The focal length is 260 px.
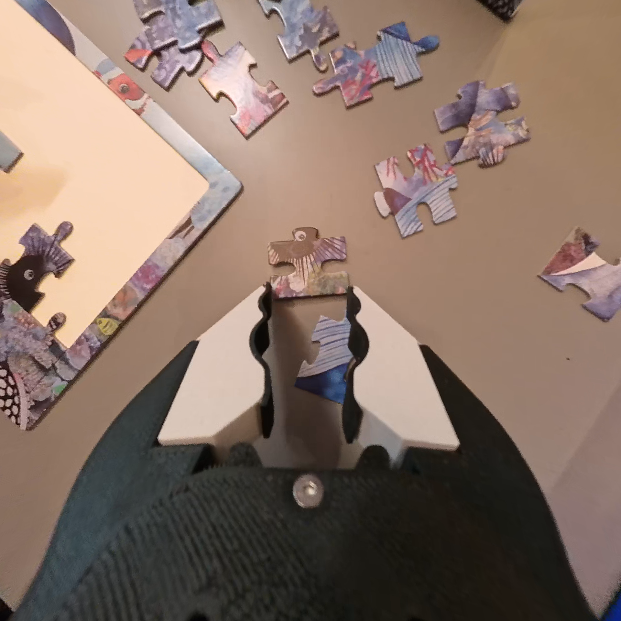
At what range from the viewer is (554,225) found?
0.498ft

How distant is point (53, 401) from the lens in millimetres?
170

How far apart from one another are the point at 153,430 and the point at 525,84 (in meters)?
0.245

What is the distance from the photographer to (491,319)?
15.5 centimetres

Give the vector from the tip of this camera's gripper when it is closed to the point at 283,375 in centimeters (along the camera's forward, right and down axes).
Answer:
(1.0, -1.7, 5.5)

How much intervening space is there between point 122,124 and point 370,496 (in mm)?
230

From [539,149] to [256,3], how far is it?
0.192 metres

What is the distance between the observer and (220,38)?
160 mm

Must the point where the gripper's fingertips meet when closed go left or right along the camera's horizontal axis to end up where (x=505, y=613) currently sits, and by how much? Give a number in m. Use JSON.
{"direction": "right", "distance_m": 0.028}

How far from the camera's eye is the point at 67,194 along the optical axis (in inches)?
6.56

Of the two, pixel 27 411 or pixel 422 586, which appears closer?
pixel 422 586

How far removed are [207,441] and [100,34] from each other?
251mm

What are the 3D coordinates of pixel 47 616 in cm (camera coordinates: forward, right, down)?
(3.9, -3.9, 4.6)

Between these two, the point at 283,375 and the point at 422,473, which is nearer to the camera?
the point at 422,473

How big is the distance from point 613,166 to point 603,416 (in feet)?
0.473

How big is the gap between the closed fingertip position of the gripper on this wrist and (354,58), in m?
0.138

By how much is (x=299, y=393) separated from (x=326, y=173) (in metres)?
0.136

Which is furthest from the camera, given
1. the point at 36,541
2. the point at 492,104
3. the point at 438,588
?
the point at 36,541

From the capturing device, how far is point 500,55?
15.1 cm

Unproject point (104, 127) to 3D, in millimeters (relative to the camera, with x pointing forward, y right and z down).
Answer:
(164, -130, -115)

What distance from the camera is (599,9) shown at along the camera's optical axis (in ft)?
0.483

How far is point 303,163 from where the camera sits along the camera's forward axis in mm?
159

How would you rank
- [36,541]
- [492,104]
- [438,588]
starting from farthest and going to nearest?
[36,541]
[492,104]
[438,588]

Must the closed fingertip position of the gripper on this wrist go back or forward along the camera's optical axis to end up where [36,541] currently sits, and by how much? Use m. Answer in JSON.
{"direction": "forward", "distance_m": 0.021}

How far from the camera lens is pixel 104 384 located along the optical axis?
169 mm

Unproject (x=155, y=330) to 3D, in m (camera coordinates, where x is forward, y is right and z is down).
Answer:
(0.167, -0.099, 0.013)

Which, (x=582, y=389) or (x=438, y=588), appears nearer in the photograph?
(x=438, y=588)
